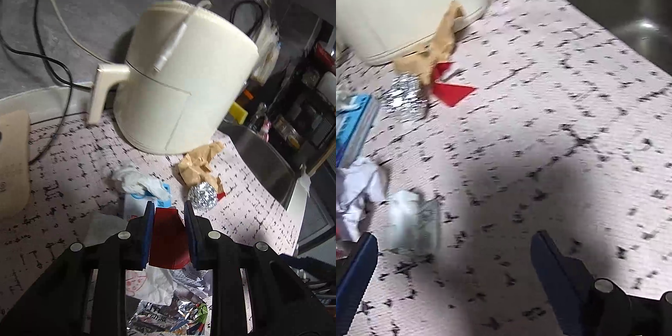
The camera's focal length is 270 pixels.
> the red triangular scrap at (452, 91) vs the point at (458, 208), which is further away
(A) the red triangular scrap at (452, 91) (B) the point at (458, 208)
(A) the red triangular scrap at (452, 91)
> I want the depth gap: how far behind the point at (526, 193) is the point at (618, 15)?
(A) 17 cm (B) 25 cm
(B) 25 cm
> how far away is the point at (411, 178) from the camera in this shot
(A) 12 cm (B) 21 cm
(B) 21 cm
